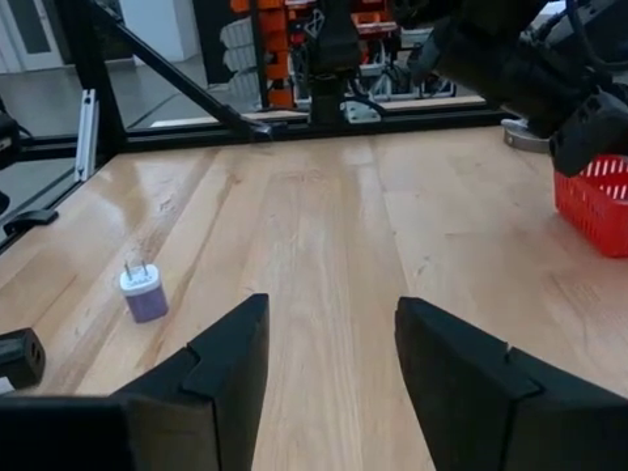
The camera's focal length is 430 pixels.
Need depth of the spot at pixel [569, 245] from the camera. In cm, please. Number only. 38.2
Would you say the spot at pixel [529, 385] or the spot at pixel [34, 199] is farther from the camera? spot at pixel [34, 199]
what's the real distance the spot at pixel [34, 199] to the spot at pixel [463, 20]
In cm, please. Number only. 55.6
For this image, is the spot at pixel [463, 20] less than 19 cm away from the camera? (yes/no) No.
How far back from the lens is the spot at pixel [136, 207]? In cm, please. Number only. 52.0
